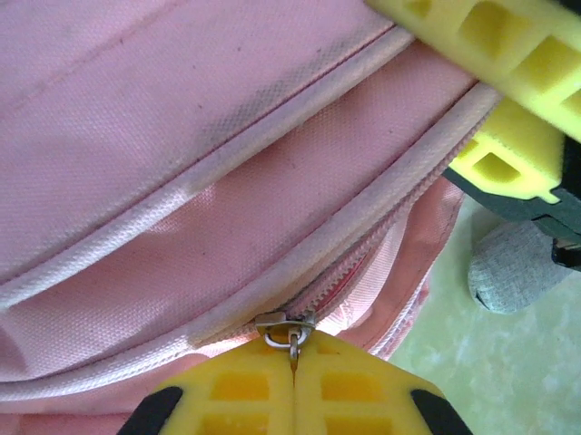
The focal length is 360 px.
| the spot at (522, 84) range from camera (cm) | 7 |
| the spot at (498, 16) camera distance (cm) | 6 |
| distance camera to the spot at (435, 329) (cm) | 26 |
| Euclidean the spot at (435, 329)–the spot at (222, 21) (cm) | 25 |
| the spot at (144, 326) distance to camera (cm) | 7 |
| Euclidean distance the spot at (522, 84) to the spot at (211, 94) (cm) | 6 |
